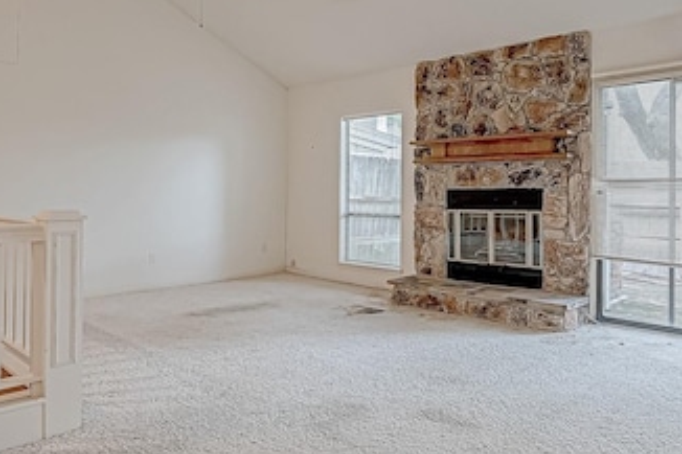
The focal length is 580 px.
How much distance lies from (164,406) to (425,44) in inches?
165

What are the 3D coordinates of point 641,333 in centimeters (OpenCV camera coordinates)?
(226, 78, 491)

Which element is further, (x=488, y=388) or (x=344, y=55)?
(x=344, y=55)

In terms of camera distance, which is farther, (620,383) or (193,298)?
(193,298)

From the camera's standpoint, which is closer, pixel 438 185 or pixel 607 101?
pixel 607 101

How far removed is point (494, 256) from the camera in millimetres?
5722

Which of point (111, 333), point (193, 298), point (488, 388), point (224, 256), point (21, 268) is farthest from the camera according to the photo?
point (224, 256)

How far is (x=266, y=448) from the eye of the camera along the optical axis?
265 centimetres

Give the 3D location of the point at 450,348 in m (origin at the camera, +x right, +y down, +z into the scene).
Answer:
(0.73, 0.82, 4.32)

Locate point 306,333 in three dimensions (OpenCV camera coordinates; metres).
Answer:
(-0.29, 0.79, 4.57)

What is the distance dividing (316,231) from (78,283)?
4.58 metres

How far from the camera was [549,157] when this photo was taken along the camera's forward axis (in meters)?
5.18

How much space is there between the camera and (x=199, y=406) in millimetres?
3083

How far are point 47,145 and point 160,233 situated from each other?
1.52 m

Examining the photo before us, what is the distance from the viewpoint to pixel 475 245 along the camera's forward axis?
585 centimetres

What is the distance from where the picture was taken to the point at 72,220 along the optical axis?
2617mm

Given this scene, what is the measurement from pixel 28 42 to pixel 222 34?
7.19 feet

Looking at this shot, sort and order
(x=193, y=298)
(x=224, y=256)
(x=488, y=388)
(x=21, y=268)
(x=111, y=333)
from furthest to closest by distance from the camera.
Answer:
1. (x=224, y=256)
2. (x=193, y=298)
3. (x=111, y=333)
4. (x=488, y=388)
5. (x=21, y=268)

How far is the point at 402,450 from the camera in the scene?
270 centimetres

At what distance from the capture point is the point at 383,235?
6.67 m

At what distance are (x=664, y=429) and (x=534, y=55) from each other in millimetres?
3300

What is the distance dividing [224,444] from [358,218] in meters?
4.40

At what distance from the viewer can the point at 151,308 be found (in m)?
5.23
